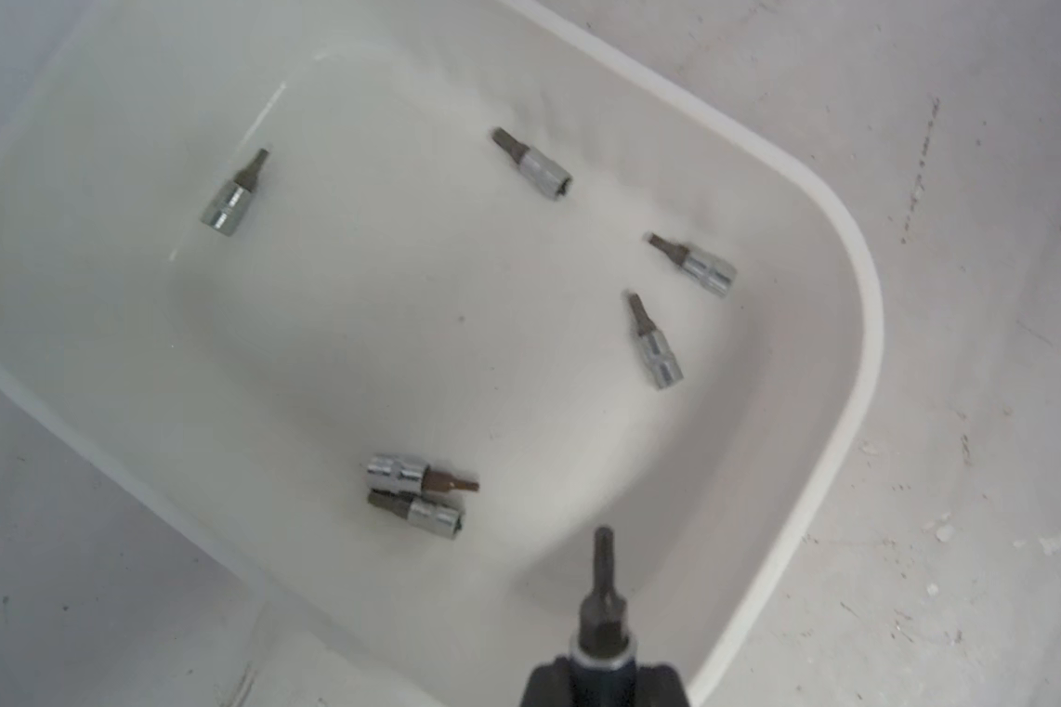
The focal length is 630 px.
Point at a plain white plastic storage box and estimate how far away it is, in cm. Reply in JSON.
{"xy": [409, 315], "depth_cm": 23.4}
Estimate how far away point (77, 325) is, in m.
0.201
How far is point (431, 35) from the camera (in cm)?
22.3
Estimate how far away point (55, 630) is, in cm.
23.0
